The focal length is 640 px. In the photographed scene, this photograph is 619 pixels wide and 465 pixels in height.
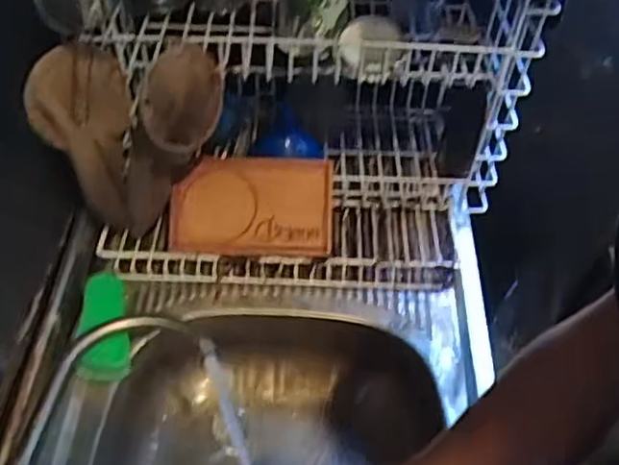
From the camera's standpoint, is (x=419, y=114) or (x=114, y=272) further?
(x=419, y=114)

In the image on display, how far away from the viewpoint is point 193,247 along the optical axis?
2.580 feet

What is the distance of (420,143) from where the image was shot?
0.945 m

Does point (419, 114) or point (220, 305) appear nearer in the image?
point (220, 305)

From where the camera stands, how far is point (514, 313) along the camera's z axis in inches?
46.05

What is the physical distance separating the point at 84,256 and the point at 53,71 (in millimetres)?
219

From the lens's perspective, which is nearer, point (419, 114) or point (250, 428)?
point (250, 428)

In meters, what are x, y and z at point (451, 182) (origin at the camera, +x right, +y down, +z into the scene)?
(0.182, -0.065, 0.816)

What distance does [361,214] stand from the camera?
0.842m

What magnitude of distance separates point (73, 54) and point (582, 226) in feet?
2.827

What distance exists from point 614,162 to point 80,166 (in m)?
0.850

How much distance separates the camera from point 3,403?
57.9 cm

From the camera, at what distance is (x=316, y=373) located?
32.98 inches

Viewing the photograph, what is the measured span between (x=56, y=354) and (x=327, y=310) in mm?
312

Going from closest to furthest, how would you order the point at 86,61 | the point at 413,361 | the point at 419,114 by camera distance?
the point at 86,61 < the point at 413,361 < the point at 419,114

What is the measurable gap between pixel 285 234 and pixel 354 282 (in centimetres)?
10.4

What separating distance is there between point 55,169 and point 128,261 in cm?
15.5

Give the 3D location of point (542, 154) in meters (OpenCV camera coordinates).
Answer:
(0.383, -0.129, 1.045)

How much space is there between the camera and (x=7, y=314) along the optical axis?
60.7 cm

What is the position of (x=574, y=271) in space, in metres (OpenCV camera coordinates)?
(0.478, 0.070, 1.146)

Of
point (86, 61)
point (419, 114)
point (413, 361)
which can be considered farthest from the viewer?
point (419, 114)

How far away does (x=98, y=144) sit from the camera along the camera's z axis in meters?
0.694

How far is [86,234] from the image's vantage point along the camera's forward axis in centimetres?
73.8
